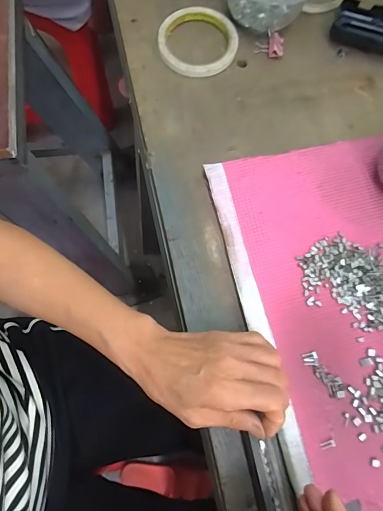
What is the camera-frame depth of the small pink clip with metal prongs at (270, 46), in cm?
45.2
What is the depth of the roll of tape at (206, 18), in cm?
45.6
